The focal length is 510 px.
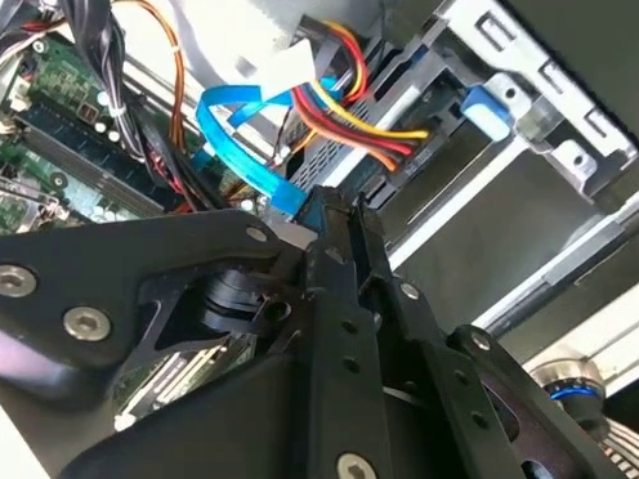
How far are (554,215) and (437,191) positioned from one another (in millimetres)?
66

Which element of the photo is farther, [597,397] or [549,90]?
[597,397]

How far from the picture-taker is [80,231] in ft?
0.276

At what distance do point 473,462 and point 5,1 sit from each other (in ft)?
0.559

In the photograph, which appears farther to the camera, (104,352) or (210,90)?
(210,90)

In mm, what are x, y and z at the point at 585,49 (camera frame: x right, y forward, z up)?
(73, 143, 52)

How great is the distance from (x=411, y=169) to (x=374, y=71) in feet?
0.252

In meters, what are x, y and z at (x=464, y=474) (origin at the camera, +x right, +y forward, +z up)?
(0.021, 0.072, -0.034)

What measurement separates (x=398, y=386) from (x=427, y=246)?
0.696 ft

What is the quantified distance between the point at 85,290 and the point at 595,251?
17.1 centimetres

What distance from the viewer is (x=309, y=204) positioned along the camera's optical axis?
0.484 ft

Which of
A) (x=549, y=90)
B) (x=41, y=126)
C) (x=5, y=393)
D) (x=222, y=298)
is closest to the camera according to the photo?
(x=5, y=393)

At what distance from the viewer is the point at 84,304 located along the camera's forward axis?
7.1 centimetres

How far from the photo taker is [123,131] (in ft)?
0.823

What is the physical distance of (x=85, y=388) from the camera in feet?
0.215

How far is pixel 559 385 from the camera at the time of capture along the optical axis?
0.434m

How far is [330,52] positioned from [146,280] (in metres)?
0.120

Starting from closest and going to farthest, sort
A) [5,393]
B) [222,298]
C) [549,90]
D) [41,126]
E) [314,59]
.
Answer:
[5,393] → [222,298] → [549,90] → [314,59] → [41,126]

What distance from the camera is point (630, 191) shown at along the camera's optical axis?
0.558 feet

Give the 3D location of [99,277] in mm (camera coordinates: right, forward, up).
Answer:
(-34, 77, -6)

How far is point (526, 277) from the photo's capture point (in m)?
0.194

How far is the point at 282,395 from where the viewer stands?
77mm

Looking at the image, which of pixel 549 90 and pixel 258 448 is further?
pixel 549 90
